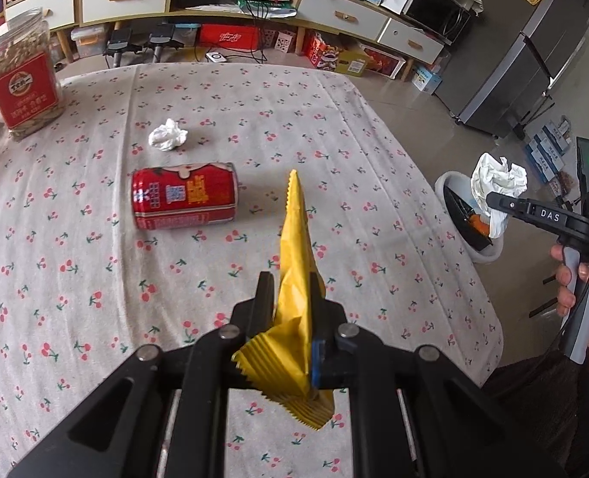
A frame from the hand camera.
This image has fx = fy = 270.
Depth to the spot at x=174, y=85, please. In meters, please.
0.290 m
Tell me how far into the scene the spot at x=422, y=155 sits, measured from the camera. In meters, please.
1.003 m
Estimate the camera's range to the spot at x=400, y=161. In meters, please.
0.370 m
